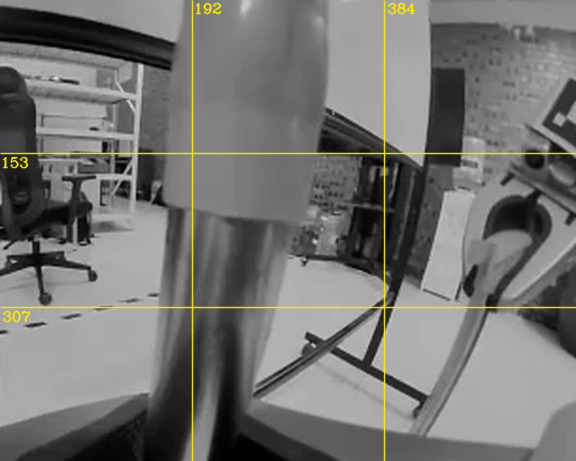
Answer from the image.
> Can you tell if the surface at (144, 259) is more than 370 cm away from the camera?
no
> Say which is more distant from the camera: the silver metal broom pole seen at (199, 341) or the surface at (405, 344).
the surface at (405, 344)
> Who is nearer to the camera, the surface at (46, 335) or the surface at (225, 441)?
the surface at (225, 441)
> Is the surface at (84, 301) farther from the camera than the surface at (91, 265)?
no
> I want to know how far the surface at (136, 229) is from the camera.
278 cm
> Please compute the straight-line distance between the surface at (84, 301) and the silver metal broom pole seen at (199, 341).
153 cm
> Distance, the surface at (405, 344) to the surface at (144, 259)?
181 cm
